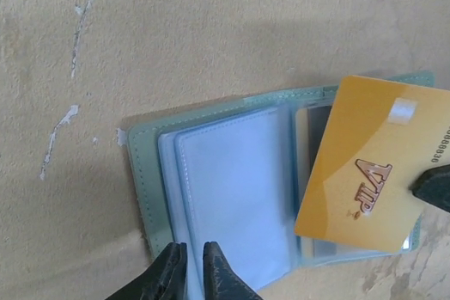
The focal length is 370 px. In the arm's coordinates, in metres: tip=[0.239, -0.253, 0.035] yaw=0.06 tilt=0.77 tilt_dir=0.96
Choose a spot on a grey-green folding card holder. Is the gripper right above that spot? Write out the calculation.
Grey-green folding card holder: at (295, 98)
Going straight down, the gripper lands at: (172, 233)
Gap right in the image ≈ 0.068 m
Gap up in the image ≈ 0.059 m
Image right, in the arm's axes = (cos(yaw), sin(yaw)) = (cos(0.06), sin(0.06)) = (0.998, 0.060)
Image up, in the arm's axes = (-sin(yaw), cos(yaw)) = (-0.060, 0.998)
Move = gap right · image right + gap up · image up = 0.068 · (0.998, 0.060) + 0.059 · (-0.060, 0.998) = (0.064, 0.063) m
Goal = tip + move = (0.239, -0.253) + (0.064, 0.063) = (0.303, -0.190) m
Distance to move = √(0.064² + 0.063²) = 0.090 m
Lined up (within 0.02 m)? 0.090 ≥ 0.02, so no
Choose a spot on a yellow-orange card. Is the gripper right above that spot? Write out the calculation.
Yellow-orange card: at (399, 124)
Going straight down, the gripper lands at: (172, 233)
Gap right in the image ≈ 0.079 m
Gap up in the image ≈ 0.049 m
Image right, in the arm's axes = (cos(yaw), sin(yaw)) = (cos(0.06), sin(0.06)) = (0.998, 0.060)
Image up, in the arm's axes = (-sin(yaw), cos(yaw)) = (-0.060, 0.998)
Move = gap right · image right + gap up · image up = 0.079 · (0.998, 0.060) + 0.049 · (-0.060, 0.998) = (0.076, 0.054) m
Goal = tip + move = (0.239, -0.253) + (0.076, 0.054) = (0.315, -0.199) m
Distance to move = √(0.076² + 0.054²) = 0.093 m
Lined up (within 0.02 m)? 0.093 ≥ 0.02, so no
